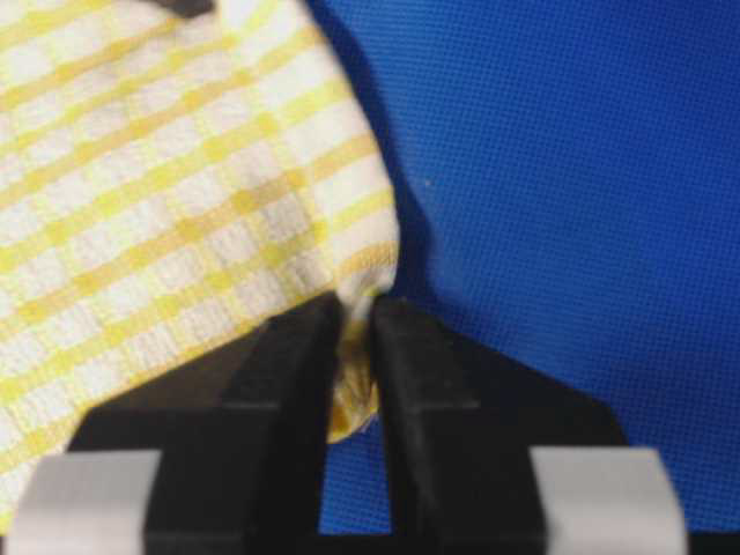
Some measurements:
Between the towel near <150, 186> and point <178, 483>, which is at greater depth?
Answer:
towel near <150, 186>
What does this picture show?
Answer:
It shows a close-up of a gripper pinching part of a yellow and white checked cloth over a blue surface.
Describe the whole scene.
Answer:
A yellow and white checked cloth lies on a blue woven surface. Two dark gripper fingers with white parts reach in from the bottom and close on the cloth near its edge.
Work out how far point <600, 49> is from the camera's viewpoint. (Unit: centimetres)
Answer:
17.6
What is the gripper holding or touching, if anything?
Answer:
A yellow and white checked cloth
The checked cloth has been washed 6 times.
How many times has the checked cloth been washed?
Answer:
The checked cloth has been washed 6 times.
